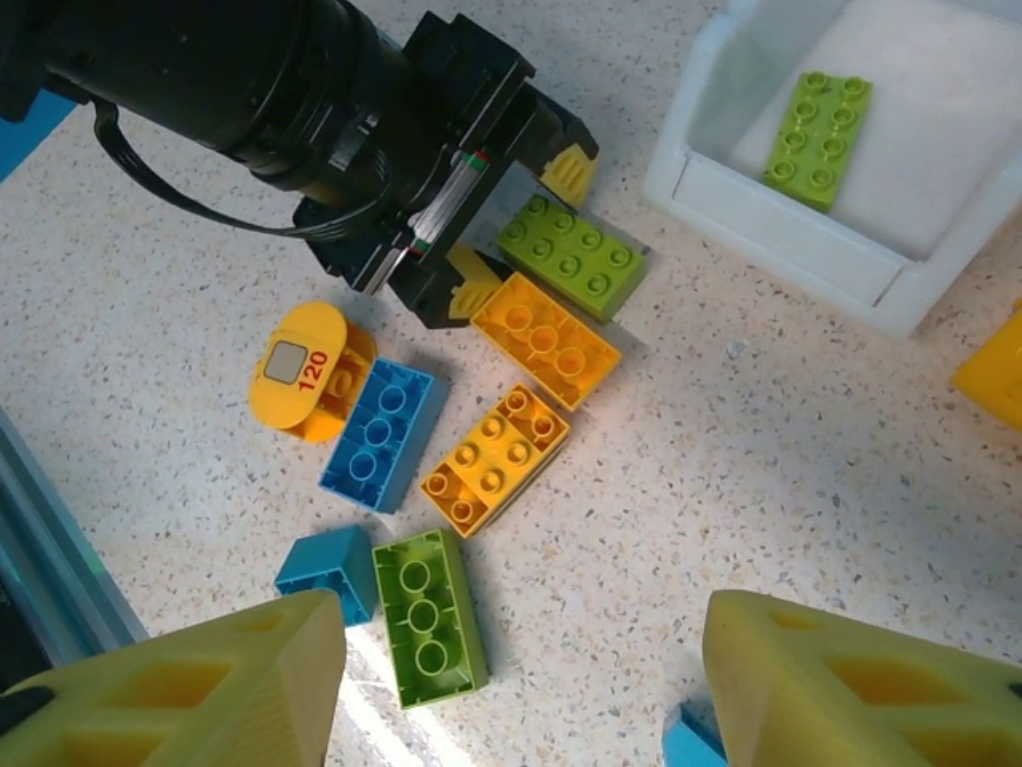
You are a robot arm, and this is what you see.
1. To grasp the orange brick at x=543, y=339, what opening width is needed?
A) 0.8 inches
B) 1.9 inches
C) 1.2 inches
C)
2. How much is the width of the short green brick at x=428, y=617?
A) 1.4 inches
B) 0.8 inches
A)
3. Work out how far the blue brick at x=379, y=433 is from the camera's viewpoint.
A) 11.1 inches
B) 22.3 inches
A)
